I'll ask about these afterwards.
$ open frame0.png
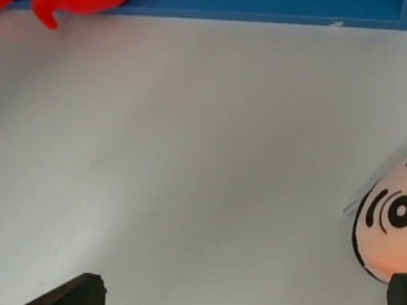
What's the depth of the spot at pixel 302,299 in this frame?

38.9 centimetres

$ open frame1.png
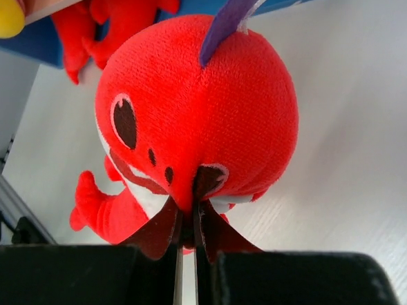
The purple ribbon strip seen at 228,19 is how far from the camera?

9.5 centimetres

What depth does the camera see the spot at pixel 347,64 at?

29.7 centimetres

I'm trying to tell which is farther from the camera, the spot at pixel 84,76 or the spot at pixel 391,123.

the spot at pixel 84,76

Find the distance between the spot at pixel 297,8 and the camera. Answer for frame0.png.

49.3 centimetres

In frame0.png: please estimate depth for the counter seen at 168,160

46.8 centimetres

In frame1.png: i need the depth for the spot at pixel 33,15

33.1 centimetres

